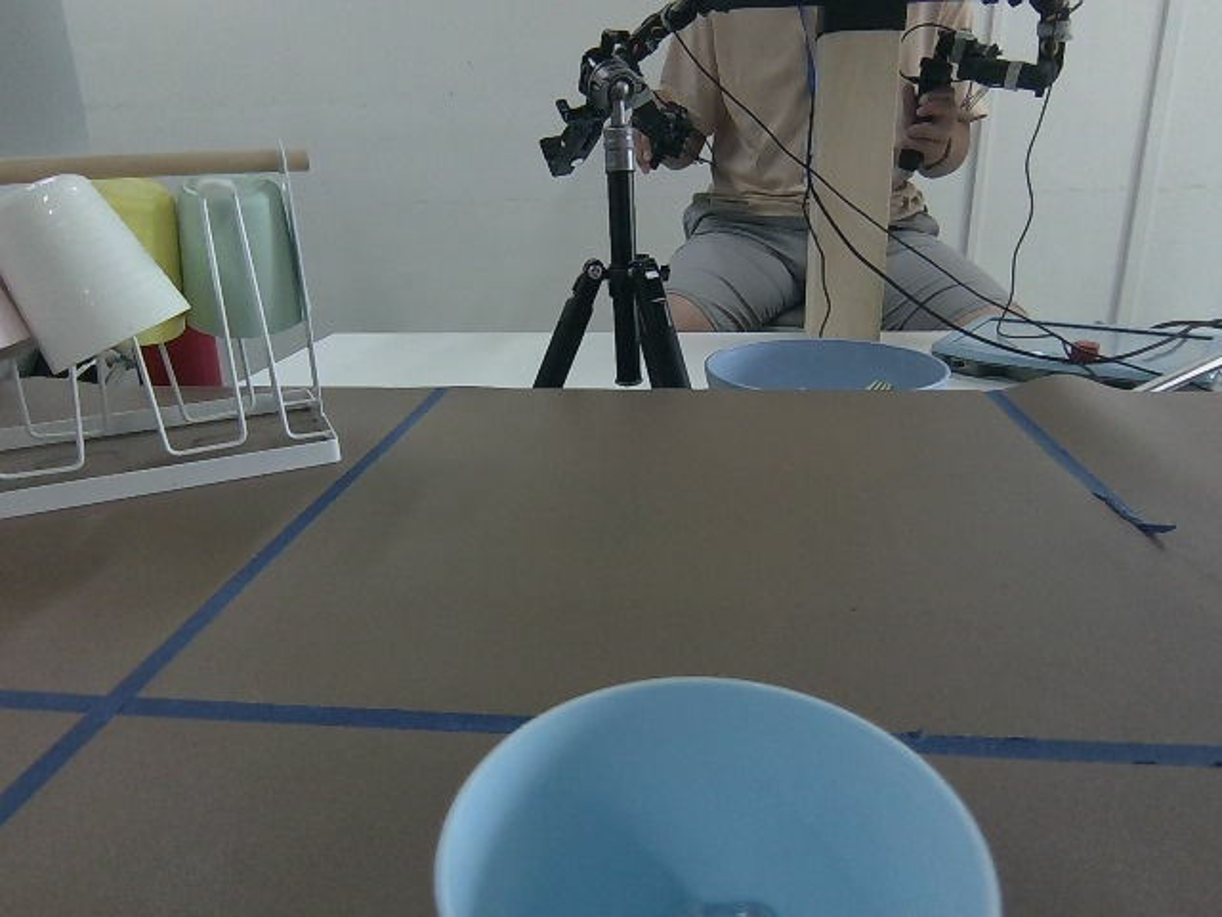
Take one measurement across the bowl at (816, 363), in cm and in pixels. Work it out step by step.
True span ~ 19.8 cm
Edge pixels: (705, 363), (944, 363)
Span in the image = 944 - 705 = 239 px
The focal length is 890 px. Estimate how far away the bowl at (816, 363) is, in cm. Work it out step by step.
Distance = focal length * true span / span in the image = 890 * 19.8 / 239 = 73.7 cm
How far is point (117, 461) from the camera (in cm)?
52.9
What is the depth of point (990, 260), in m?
2.43
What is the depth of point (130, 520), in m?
0.45
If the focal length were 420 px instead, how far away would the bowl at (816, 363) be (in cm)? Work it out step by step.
Distance = focal length * true span / span in the image = 420 * 19.8 / 239 = 34.8 cm
